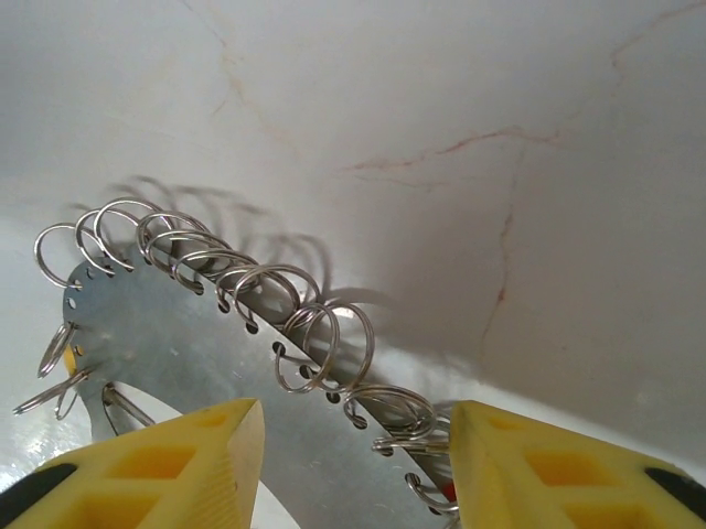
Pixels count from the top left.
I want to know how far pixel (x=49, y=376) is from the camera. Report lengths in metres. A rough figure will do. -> 0.18 m
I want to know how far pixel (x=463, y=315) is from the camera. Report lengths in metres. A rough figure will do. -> 0.10 m
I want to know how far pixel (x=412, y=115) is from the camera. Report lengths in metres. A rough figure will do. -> 0.09 m
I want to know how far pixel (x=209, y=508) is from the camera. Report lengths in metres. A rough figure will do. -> 0.06 m
